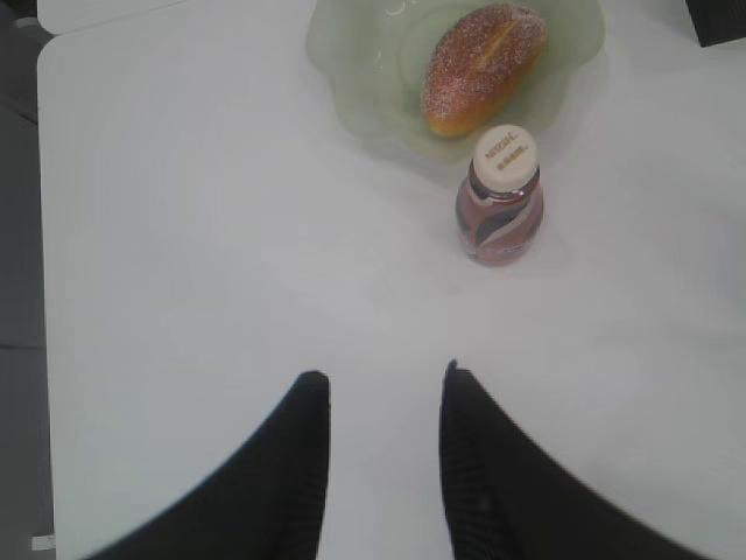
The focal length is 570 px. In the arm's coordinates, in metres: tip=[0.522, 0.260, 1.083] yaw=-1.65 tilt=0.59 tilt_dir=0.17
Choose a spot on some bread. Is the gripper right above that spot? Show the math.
Bread: at (485, 55)
Going straight down, the gripper lands at: (448, 388)
Gap right in the picture ≈ 0.034 m
Gap up in the picture ≈ 0.231 m
Picture right, in the arm's axes = (cos(yaw), sin(yaw)) = (cos(-1.65), sin(-1.65)) = (-0.079, -0.997)
Picture up, in the arm's axes = (-sin(yaw), cos(yaw)) = (0.997, -0.079)
Move = gap right × picture right + gap up × picture up = 0.034 × (-0.079, -0.997) + 0.231 × (0.997, -0.079) = (0.228, -0.052) m
Goal = tip + move = (0.522, 0.260) + (0.228, -0.052) = (0.750, 0.208) m
Length of the move = √(0.228² + (-0.052)²) = 0.234 m
Lined up (within 0.02 m)? 0.234 ≥ 0.02, so no
